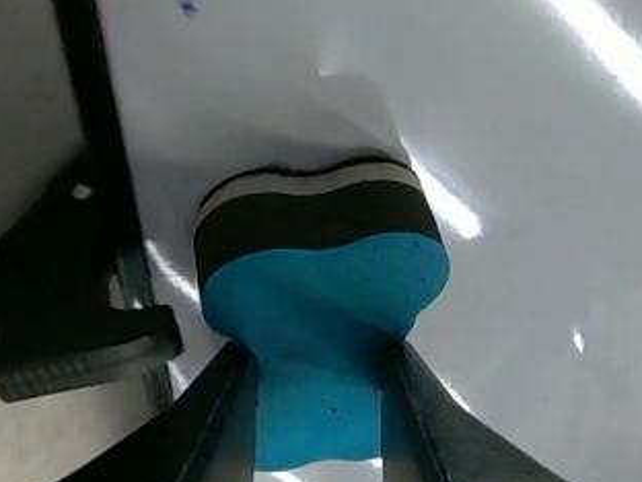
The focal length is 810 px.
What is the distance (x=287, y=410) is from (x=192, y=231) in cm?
3.7

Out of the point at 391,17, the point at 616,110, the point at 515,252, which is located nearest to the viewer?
the point at 391,17

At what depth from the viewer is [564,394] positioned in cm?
22.2

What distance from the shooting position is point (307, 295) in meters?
0.13

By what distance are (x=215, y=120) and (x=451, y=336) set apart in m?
0.09

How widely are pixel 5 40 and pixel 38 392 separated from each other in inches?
2.19

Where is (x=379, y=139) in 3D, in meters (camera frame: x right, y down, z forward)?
(0.010, -0.017, 0.133)

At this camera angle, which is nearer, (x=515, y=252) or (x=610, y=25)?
(x=610, y=25)

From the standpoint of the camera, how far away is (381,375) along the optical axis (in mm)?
129

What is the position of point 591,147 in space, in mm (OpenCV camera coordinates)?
(49, -17, 146)

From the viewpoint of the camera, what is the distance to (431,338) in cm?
18.1

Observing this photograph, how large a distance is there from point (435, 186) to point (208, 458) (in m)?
0.07

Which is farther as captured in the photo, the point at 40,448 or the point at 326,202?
the point at 40,448

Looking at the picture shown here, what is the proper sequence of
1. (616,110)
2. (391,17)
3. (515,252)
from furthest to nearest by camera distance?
(515,252) > (616,110) > (391,17)

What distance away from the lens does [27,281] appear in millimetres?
135

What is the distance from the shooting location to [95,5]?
10.4 centimetres

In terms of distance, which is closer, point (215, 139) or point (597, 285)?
point (215, 139)

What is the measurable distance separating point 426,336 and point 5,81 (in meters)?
0.10

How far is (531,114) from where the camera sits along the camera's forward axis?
0.448ft

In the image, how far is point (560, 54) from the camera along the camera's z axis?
12.8cm

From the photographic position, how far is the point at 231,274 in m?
0.13

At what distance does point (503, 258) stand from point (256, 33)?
0.08m

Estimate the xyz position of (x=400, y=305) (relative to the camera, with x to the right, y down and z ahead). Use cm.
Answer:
(1.3, 1.1, 13.2)
